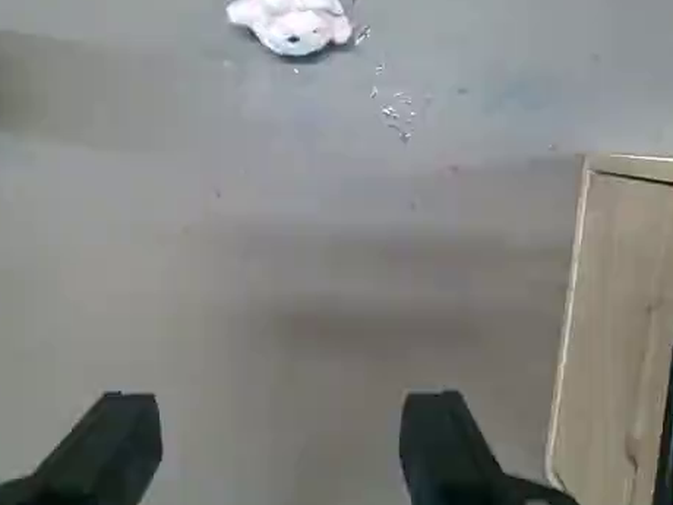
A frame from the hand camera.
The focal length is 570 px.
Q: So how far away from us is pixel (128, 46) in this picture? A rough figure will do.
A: Approx. 0.54 m.
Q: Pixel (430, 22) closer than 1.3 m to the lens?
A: Yes.
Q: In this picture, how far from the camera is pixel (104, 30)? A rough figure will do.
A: Approx. 0.54 m.
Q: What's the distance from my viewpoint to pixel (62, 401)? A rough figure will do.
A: Approx. 0.62 m.
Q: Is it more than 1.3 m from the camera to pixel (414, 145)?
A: No.
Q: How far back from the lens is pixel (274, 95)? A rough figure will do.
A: Approx. 0.55 m.
